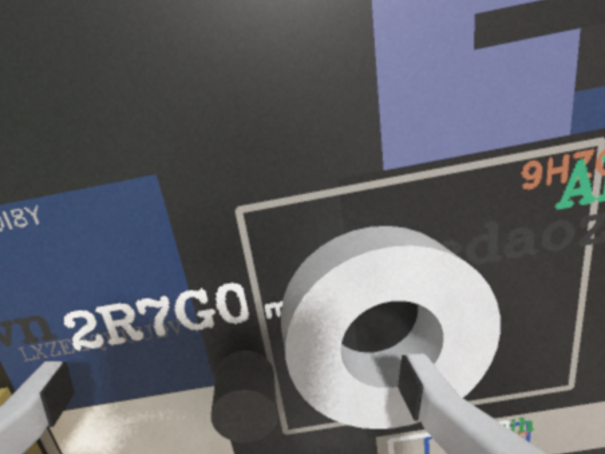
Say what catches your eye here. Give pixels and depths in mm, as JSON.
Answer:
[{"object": "cap", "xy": [244, 398], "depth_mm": 116}]

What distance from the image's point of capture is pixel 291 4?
0.106m

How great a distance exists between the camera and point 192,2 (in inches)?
4.03

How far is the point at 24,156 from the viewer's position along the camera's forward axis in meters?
0.106

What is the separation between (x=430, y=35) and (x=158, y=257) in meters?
0.104

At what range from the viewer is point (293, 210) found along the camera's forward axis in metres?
0.123

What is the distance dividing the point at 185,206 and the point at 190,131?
0.023 m

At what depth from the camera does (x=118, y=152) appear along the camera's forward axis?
110 millimetres

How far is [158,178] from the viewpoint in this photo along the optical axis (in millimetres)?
114

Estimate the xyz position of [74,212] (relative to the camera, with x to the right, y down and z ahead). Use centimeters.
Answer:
(-7.3, -0.5, 11.3)

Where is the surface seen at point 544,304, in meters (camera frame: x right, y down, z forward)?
(0.085, 0.028, 0.146)

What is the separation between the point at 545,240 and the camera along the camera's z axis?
0.452 ft

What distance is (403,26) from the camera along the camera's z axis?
11.2 cm

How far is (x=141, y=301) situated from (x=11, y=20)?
8.9 centimetres
